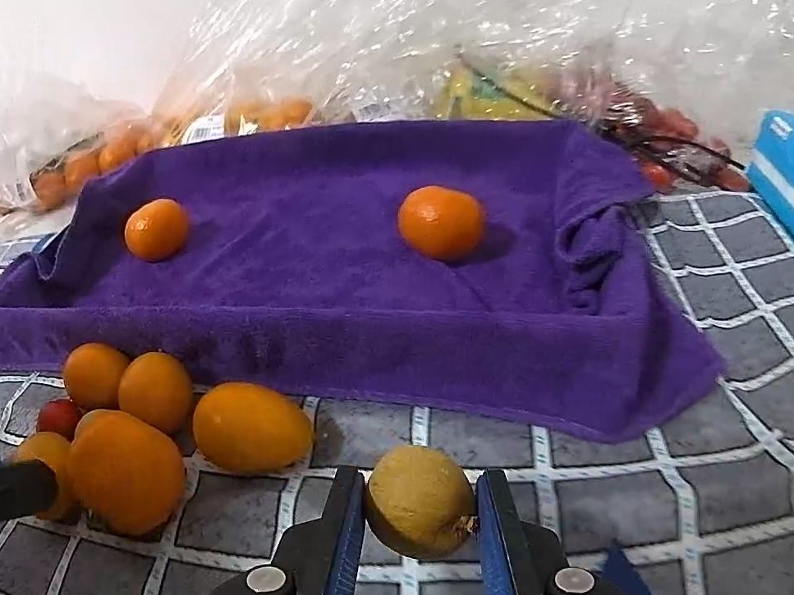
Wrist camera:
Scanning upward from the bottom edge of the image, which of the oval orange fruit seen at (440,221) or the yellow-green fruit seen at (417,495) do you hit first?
the yellow-green fruit
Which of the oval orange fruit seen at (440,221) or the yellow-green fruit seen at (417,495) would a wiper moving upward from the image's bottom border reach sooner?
the yellow-green fruit
